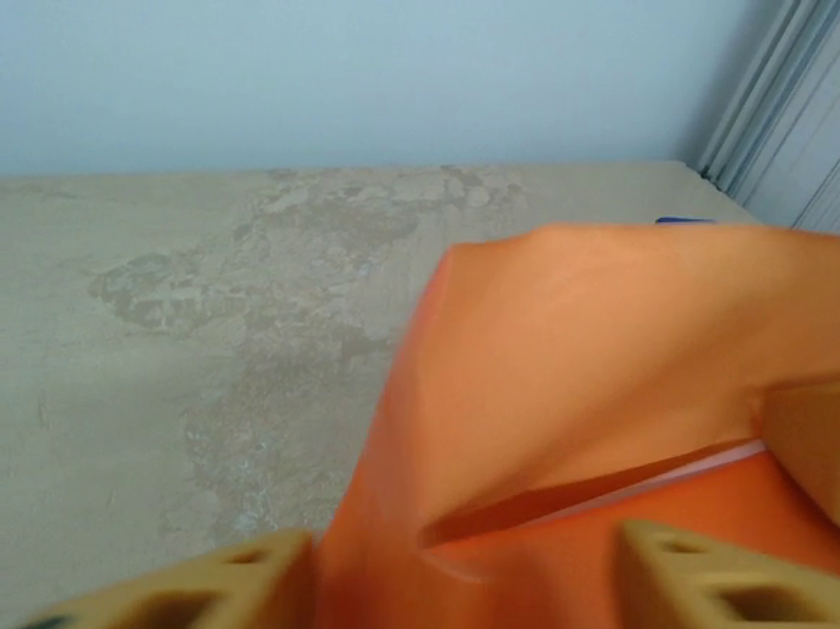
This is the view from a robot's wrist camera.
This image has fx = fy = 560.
What's the forward offset of the gift box at pixel (x=692, y=471) from the fingertips along the tool axis in centimetres? No need to be exact.

5 cm

Gripper needs to go left or right to reach the gift box at pixel (x=692, y=471)?

Right

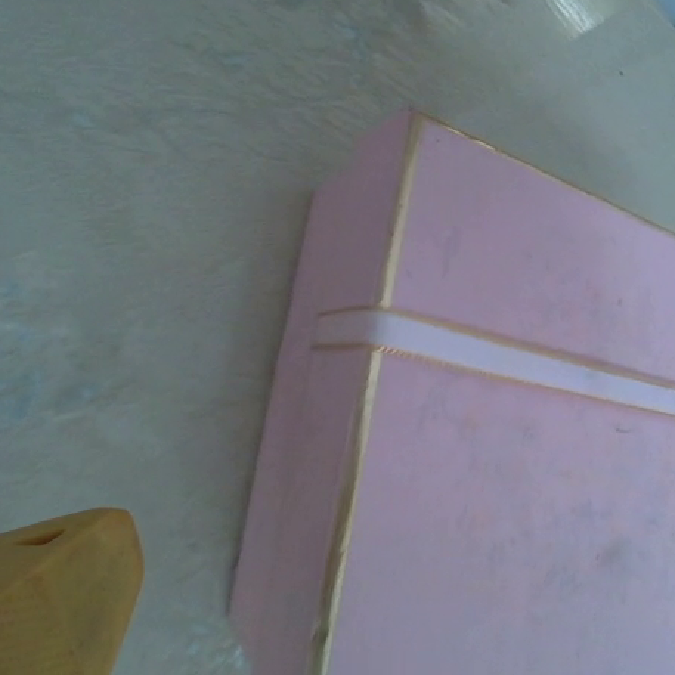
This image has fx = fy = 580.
What's the forward offset of the pale ribbon at pixel (x=535, y=368) from the fingertips along the tool axis in centimetres? No need to be exact.

6 cm

Gripper needs to go left or right to reach the pale ribbon at pixel (x=535, y=368)?

Right

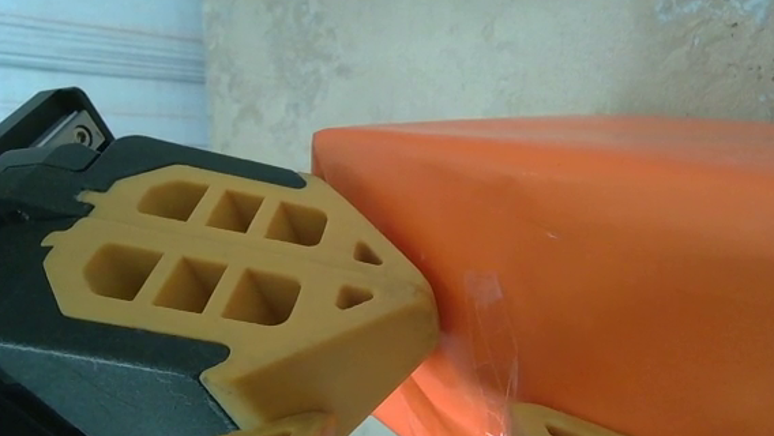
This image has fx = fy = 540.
Gripper needs to go left or right to reach the tape strip at pixel (x=493, y=323)?

Right

